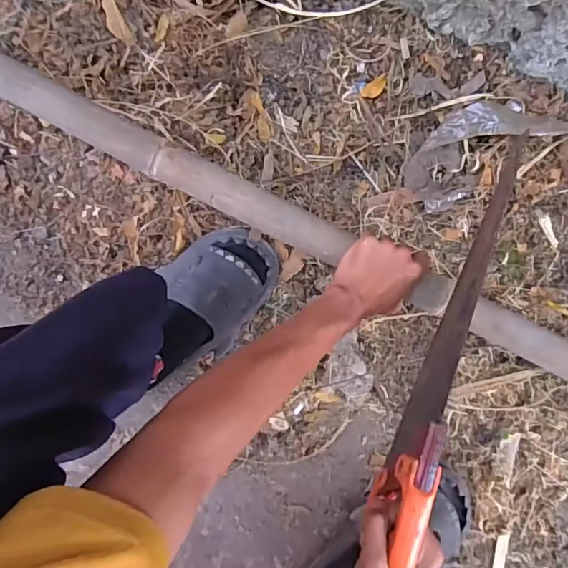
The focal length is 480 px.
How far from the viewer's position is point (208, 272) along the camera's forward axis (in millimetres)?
682

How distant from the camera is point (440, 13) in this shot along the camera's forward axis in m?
0.612

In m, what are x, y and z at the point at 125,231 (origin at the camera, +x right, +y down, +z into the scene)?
(-0.227, -0.079, 0.725)

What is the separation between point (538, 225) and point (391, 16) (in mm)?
365

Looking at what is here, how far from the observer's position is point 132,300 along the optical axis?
0.513 m

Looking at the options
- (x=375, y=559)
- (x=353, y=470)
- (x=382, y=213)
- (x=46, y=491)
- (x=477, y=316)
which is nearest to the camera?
(x=46, y=491)

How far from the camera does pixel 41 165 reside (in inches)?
28.55

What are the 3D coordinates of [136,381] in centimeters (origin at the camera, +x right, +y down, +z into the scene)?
(-15.7, 10.3, 55.7)

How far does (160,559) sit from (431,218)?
0.534 m

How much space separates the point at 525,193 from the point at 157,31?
21.87 inches

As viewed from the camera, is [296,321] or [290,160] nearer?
[296,321]

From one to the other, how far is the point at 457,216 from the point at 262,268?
288 mm

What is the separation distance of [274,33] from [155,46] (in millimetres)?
170

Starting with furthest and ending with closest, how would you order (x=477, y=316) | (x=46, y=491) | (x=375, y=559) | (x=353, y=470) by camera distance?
1. (x=353, y=470)
2. (x=477, y=316)
3. (x=375, y=559)
4. (x=46, y=491)

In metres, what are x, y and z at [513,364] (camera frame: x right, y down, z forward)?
(0.345, 0.119, 0.709)

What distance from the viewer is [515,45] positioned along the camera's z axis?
603 millimetres

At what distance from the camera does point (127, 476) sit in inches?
12.72

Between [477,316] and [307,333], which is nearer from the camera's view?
[307,333]

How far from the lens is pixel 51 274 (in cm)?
75.5

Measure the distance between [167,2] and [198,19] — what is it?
0.142ft

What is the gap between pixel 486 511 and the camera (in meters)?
0.767

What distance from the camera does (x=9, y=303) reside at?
0.763 m

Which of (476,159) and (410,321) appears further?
(410,321)
